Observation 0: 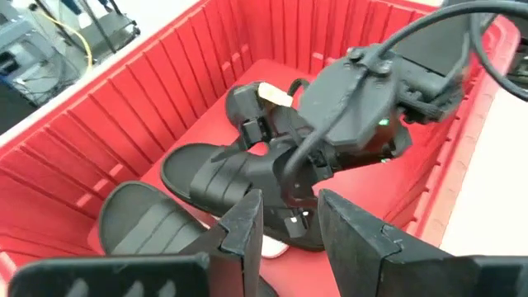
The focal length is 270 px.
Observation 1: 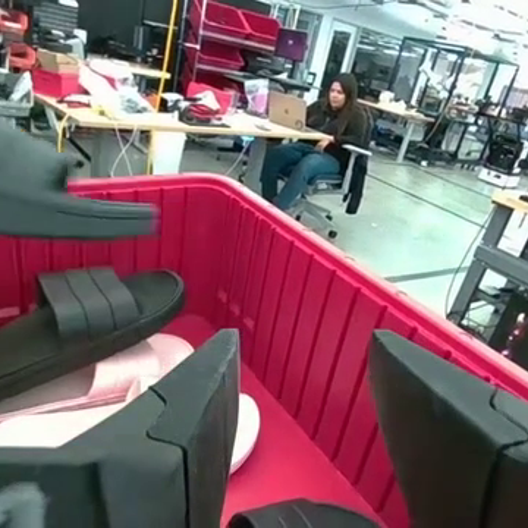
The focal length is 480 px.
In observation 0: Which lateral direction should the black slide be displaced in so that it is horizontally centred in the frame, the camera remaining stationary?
right
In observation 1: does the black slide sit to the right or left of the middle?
left
